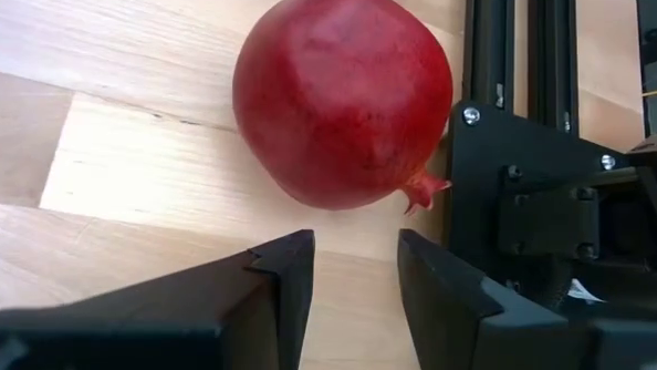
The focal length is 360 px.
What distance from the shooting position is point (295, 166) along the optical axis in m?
0.119

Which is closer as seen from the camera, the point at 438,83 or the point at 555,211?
the point at 438,83

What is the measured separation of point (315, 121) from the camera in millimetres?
105

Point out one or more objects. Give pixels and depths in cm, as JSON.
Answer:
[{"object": "red round fruit", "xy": [343, 94], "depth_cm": 10.3}]

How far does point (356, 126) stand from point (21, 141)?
124 millimetres

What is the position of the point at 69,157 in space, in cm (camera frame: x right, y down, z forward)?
(-10.0, -1.0, 13.5)

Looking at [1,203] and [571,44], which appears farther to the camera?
[571,44]

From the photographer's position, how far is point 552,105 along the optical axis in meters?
0.228

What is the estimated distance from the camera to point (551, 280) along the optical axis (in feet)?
0.496

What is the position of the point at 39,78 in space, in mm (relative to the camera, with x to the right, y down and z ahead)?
(-111, -41, 134)

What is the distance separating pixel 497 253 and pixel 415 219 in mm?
42

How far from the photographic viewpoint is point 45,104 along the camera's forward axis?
5.26 inches

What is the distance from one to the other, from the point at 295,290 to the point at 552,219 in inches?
4.92

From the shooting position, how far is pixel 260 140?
12.1cm

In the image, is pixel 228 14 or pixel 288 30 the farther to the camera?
pixel 228 14

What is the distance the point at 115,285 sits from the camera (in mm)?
135

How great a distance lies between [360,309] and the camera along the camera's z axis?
174 mm

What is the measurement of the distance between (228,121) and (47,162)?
70 millimetres
